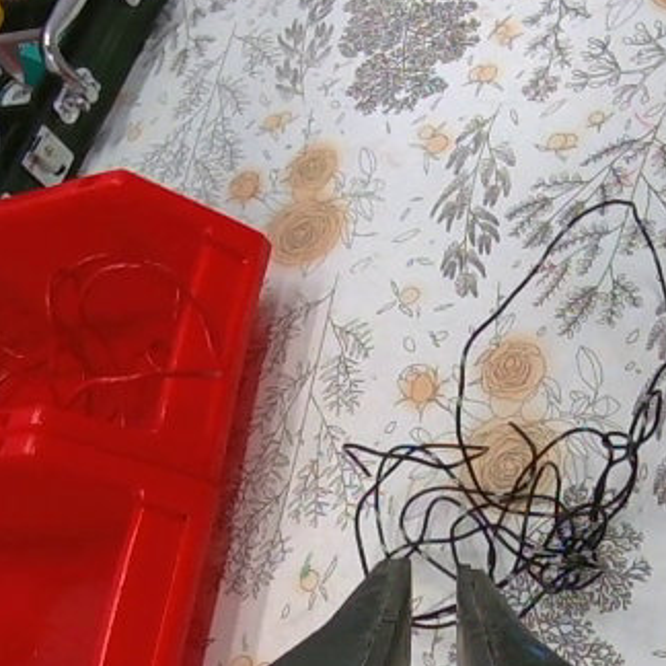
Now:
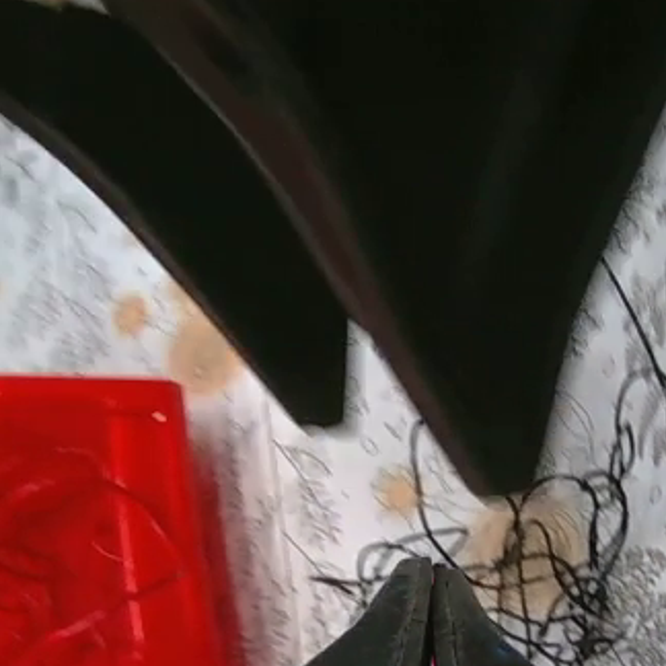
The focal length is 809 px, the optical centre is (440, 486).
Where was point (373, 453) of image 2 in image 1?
[410, 350]
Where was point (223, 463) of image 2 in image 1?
[279, 325]
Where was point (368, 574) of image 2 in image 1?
[369, 445]
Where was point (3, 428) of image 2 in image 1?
[112, 219]
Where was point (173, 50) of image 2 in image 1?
moved
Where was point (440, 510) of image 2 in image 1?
[450, 412]
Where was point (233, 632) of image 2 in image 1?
[235, 461]
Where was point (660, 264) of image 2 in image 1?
out of view
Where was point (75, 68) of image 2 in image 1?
out of view
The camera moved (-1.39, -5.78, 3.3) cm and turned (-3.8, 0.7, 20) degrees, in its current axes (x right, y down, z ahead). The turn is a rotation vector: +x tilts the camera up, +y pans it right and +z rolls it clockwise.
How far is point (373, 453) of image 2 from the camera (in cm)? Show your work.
Match in image 1: (410, 350)
Lens distortion: small
With the camera's turn undone = (410, 350) rotated by (3.8, -0.7, -20) degrees = (345, 316)
Shift in y = 316 − 453 = -137 px
Pixels from centre = 316 − 486 = -170 px
Depth = (focal length × move down − pixels from centre × move ahead) / shift = (809 × (-5.78) − (-170) × 3.3) / (-137) = (-4676.02 − (-561)) / (-137) = -4115.02 / (-137) = 30.0 cm
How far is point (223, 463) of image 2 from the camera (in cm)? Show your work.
Match in image 1: (279, 325)
Lens distortion: small
With the camera's turn undone = (279, 325) rotated by (3.8, -0.7, -20) degrees = (211, 337)
Shift in y = 337 − 463 = -126 px
Pixels from centre = 337 − 486 = -149 px
Depth = (focal length × move down − pixels from centre × move ahead) / shift = (809 × (-5.78) − (-149) × 3.3) / (-126) = (-4676.02 − (-491.7)) / (-126) = -4184.32 / (-126) = 33.2 cm
